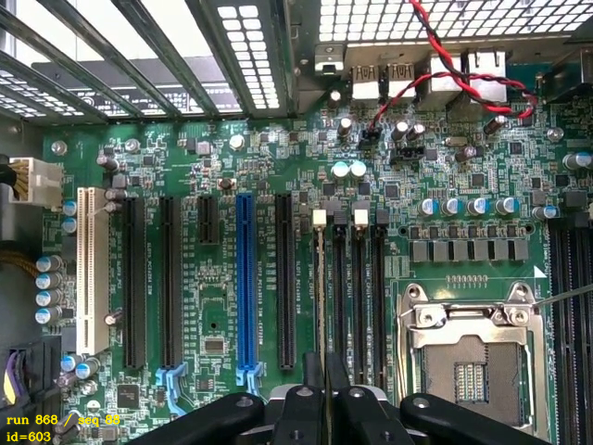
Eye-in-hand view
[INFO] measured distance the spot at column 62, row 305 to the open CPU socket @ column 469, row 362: 0.222 m
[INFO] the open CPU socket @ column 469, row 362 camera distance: 0.190 m
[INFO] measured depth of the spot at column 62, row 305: 0.200 m
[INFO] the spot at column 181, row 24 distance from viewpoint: 0.212 m
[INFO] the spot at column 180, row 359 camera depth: 0.196 m
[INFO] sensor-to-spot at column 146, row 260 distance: 0.200 m
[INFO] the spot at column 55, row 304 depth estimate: 0.199 m
